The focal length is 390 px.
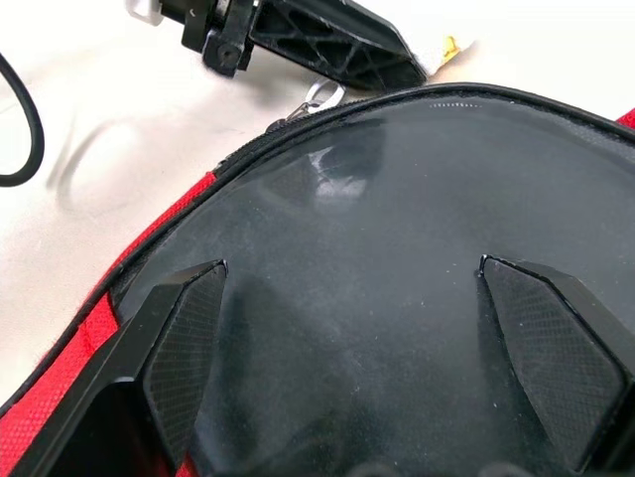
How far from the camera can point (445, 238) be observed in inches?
4.54

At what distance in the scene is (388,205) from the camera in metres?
0.123

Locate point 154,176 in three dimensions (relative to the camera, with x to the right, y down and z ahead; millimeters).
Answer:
(-71, -28, 172)

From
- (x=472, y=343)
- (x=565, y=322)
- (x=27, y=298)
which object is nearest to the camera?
(x=565, y=322)

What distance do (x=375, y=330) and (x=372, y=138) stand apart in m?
0.067

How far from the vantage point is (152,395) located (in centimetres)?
6.1

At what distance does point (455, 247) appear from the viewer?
0.113 metres

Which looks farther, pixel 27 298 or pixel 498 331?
pixel 27 298

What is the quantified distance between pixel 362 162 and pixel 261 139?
3.6 centimetres

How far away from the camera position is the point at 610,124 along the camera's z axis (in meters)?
0.126

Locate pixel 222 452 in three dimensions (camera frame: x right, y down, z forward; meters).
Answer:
(-0.021, 0.049, 0.089)

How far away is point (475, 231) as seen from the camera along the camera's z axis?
115 mm

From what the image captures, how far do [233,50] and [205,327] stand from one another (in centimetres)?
11.5

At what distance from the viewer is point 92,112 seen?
0.201 meters

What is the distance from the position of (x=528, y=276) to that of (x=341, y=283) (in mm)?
47

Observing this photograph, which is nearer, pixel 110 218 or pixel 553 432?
pixel 553 432

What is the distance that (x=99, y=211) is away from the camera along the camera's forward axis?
0.164 m

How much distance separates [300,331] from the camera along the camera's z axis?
0.343ft

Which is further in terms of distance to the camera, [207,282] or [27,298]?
[27,298]

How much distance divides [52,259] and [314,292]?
113 millimetres

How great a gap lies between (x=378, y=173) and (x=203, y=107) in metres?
0.106

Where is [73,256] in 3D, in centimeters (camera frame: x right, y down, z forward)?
(-9.5, 0.6, 15.2)

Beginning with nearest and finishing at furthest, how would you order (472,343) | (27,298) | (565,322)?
(565,322) → (472,343) → (27,298)
